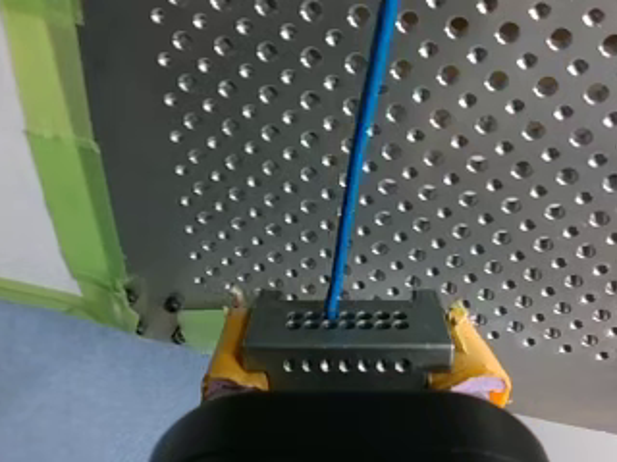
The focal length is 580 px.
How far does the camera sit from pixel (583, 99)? 23.7 centimeters
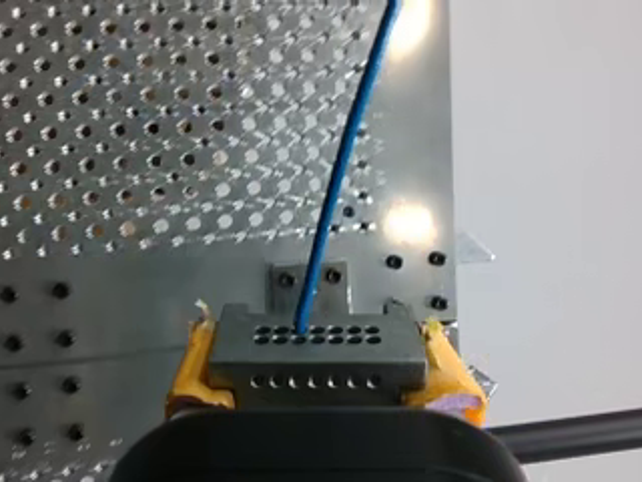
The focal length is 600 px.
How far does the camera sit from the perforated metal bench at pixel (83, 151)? 36.7 centimeters
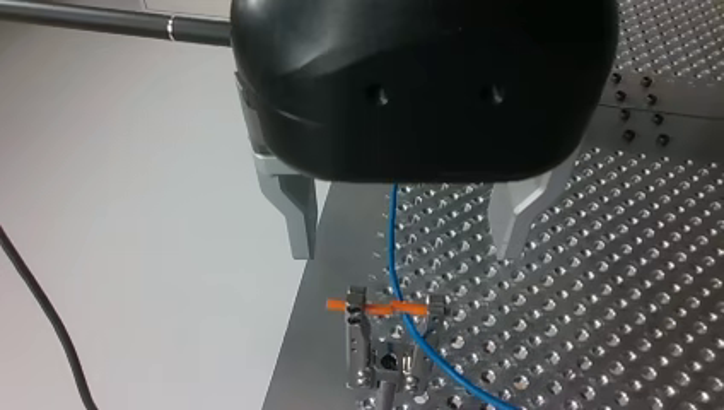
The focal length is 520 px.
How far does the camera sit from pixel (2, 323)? 34.5 centimeters
